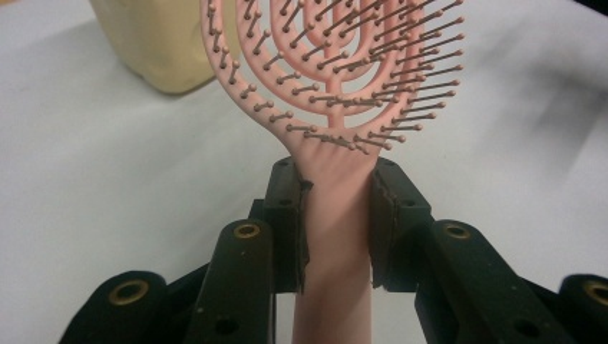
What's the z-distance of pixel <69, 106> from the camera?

About 0.225 m

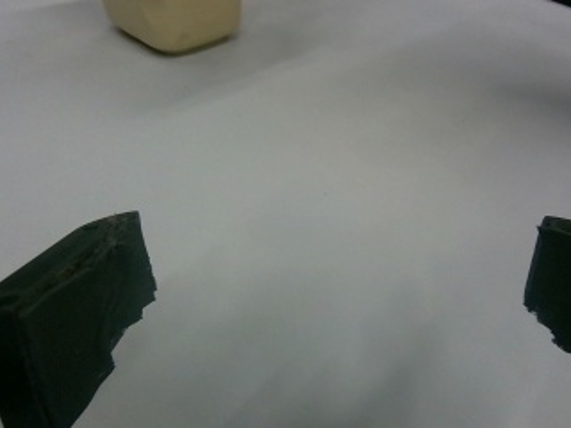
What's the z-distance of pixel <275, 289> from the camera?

About 0.161 m

